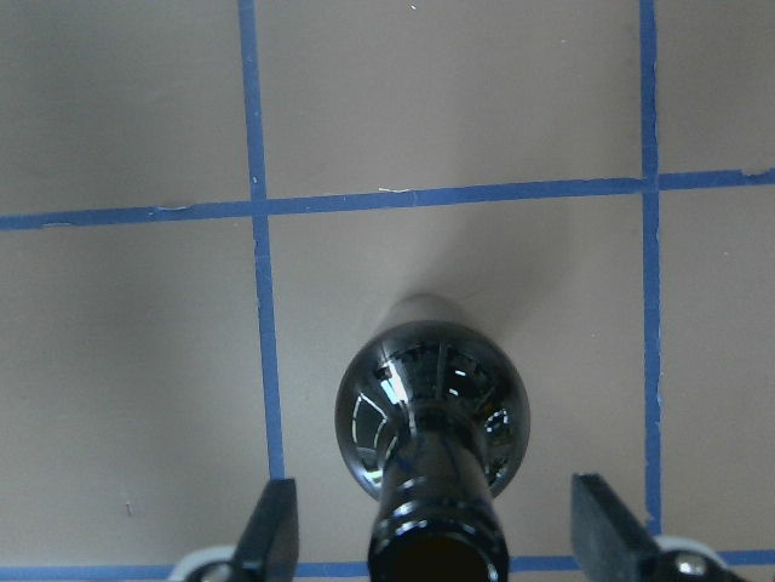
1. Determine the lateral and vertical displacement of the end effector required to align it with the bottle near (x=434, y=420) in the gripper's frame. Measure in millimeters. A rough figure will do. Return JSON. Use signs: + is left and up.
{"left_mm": -2, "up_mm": 17}
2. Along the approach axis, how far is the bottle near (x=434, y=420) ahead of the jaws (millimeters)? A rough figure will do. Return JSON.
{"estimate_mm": 18}
